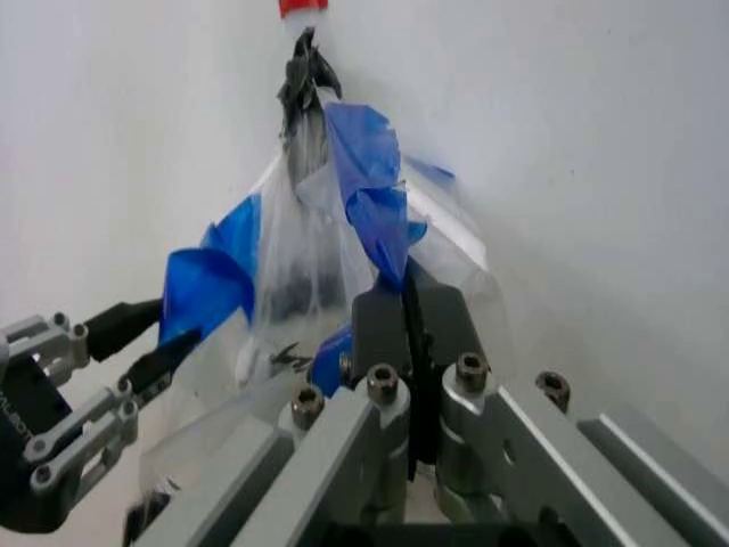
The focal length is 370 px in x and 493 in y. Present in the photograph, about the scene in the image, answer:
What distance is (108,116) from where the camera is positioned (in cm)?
49.8

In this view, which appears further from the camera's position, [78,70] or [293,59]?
[78,70]

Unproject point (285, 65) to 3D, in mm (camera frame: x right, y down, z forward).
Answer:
(-86, -179, 423)

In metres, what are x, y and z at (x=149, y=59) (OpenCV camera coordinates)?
(-0.271, -0.208, 0.474)

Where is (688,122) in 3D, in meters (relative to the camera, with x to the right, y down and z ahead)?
(0.284, -0.099, 0.319)

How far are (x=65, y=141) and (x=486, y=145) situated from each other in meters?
0.57

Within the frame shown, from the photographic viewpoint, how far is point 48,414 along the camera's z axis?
209mm

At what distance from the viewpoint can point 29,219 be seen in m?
0.55

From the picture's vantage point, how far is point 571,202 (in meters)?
0.35

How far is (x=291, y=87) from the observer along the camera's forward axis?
39.6 cm

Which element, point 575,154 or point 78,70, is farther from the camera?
point 78,70

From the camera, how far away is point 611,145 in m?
0.34

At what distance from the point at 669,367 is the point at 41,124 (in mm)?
799

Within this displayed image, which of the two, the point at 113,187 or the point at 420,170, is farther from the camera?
the point at 113,187

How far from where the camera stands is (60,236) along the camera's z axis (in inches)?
21.11

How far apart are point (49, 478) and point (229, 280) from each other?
0.463 feet

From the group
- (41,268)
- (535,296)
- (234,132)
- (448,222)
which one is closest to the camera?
(448,222)

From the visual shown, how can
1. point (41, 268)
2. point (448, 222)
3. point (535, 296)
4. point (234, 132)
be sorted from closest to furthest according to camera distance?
point (448, 222)
point (535, 296)
point (234, 132)
point (41, 268)

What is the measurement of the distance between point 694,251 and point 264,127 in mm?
435

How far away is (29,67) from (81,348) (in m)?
0.48

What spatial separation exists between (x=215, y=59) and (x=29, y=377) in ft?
1.10

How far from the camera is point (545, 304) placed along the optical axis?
1.182 ft

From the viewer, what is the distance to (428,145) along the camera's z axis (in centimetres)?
38.3
